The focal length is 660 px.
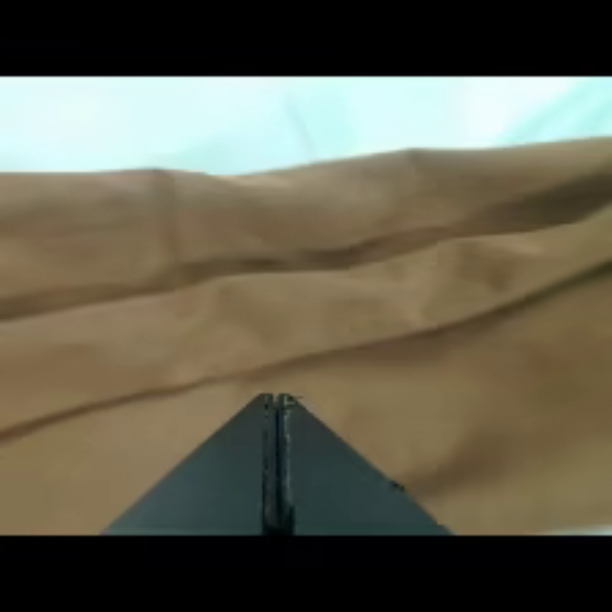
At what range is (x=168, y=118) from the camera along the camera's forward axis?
0.905 ft

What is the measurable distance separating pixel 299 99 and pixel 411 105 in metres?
0.053

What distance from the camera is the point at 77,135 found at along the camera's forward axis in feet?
0.834

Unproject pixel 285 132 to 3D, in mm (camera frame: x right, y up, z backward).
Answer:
(0, 82, -291)

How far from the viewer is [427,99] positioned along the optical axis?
30.5 cm

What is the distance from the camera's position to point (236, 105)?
288 mm

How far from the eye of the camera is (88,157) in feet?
0.840

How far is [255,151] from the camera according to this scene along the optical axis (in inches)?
11.34

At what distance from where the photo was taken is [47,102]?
24.8 cm

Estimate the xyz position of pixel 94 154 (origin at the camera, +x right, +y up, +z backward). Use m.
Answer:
(-0.075, 0.064, -0.257)

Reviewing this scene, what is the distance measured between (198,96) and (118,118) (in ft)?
0.126

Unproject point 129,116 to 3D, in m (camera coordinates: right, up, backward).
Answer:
(-0.063, 0.082, -0.267)

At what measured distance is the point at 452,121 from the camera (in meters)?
0.309

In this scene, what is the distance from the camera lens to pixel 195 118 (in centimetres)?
28.2
